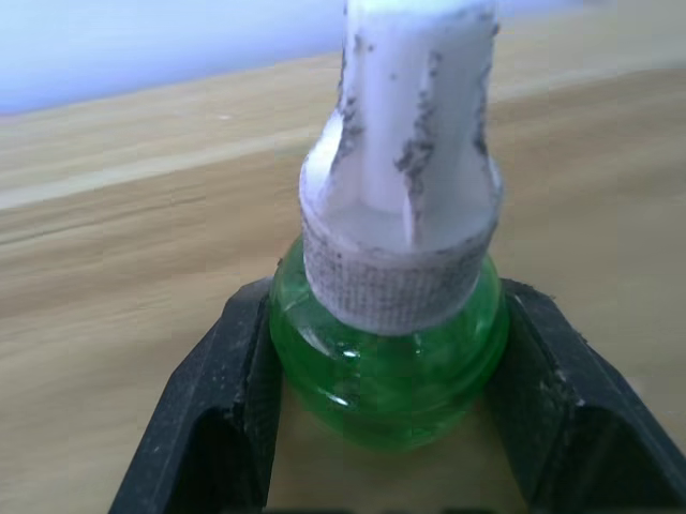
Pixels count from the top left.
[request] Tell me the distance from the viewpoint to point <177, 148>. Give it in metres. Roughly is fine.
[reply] It's roughly 0.16 meters from the lens.
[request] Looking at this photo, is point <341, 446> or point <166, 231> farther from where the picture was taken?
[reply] Point <166, 231> is deeper.
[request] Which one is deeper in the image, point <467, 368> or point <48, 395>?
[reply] Farther: point <48, 395>
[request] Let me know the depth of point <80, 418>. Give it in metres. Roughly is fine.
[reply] I'd estimate 0.09 meters.
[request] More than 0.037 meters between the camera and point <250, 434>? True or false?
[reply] True
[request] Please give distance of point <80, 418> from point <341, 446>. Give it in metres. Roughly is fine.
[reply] ~0.06 meters
